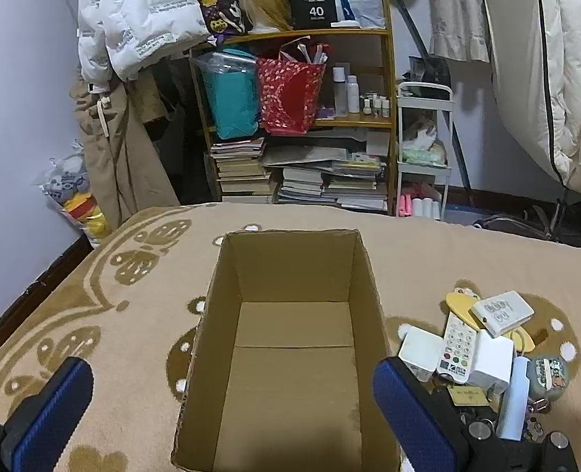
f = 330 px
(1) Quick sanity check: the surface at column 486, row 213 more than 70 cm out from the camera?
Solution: yes
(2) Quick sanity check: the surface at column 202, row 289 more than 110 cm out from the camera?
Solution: no
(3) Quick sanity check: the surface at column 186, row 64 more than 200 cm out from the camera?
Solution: no
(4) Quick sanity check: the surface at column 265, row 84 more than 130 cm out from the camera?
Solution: no
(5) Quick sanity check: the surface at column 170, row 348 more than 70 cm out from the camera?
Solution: no
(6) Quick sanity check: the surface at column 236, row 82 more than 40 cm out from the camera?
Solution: yes
